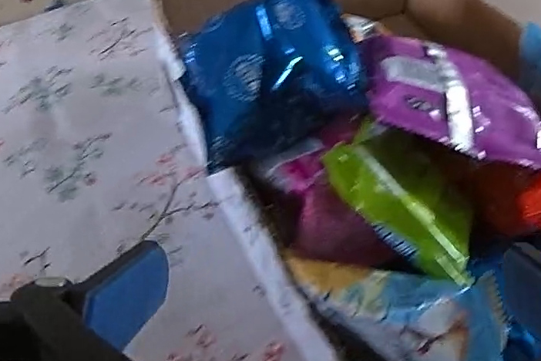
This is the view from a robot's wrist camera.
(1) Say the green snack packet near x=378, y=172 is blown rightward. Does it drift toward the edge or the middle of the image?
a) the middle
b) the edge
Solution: b) the edge
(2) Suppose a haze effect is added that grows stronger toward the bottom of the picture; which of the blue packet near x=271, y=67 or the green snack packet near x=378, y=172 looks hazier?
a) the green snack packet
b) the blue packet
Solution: a) the green snack packet
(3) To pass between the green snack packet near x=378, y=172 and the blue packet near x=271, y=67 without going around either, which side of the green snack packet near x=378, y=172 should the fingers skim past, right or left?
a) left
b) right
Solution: a) left
